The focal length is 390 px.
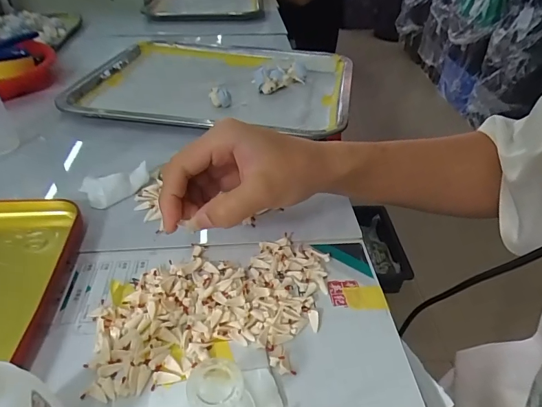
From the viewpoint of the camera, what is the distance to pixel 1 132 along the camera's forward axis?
0.411m

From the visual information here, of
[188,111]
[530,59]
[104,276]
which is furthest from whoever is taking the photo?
[530,59]

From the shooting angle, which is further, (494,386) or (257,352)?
(494,386)

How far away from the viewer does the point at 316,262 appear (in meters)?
0.292

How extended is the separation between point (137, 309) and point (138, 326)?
0.038 ft

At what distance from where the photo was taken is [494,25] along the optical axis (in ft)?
7.240

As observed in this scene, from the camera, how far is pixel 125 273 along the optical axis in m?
0.286

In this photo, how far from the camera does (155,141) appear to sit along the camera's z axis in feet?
1.451

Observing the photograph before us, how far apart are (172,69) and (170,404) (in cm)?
49.3

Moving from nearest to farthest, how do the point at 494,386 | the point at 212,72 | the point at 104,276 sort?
1. the point at 104,276
2. the point at 494,386
3. the point at 212,72

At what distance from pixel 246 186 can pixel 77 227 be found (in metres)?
0.167

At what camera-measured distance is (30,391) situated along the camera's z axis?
173 mm

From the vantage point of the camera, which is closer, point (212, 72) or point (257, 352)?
point (257, 352)

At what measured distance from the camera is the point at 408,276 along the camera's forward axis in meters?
1.104

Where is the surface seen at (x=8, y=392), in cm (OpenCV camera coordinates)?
(-10.5, 7.6, 15.5)

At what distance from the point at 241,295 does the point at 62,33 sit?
696 mm

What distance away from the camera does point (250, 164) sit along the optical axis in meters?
0.243

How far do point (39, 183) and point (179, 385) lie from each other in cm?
30.2

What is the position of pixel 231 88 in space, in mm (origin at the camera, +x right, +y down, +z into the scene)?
(-55, -159, 537)

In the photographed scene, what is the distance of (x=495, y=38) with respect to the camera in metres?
2.099

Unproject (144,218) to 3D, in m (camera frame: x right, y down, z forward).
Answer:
(-0.107, 0.013, 0.328)

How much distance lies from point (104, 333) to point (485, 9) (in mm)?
2734
